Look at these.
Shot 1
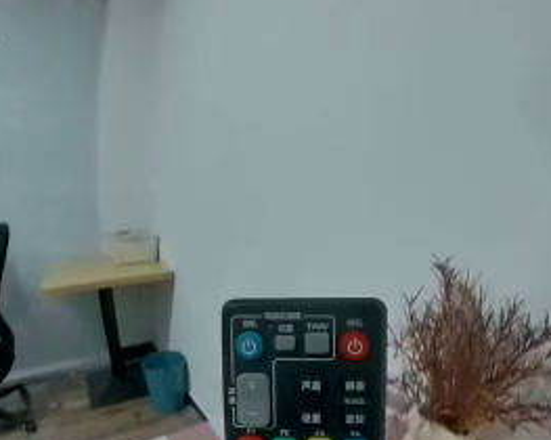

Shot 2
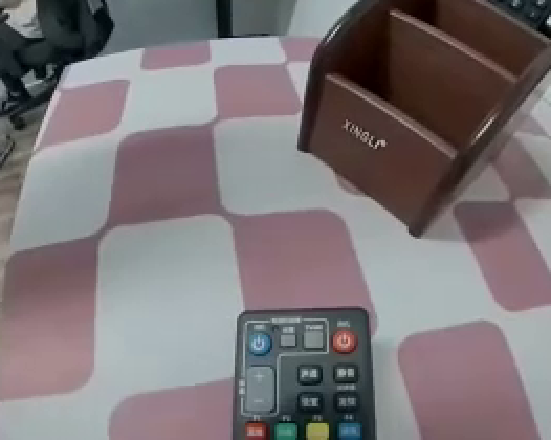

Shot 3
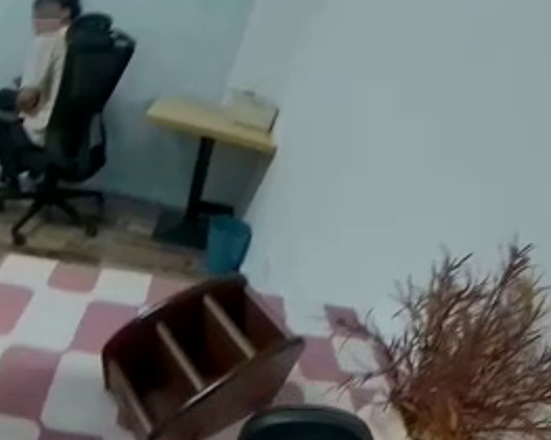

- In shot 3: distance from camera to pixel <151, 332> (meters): 0.27
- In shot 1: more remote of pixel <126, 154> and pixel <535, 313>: pixel <126, 154>
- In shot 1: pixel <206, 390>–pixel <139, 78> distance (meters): 1.78
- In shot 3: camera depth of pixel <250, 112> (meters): 1.74
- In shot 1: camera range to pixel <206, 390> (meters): 1.27
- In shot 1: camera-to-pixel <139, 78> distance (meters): 1.87
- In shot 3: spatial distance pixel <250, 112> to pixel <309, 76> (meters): 0.46
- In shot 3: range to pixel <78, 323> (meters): 0.33
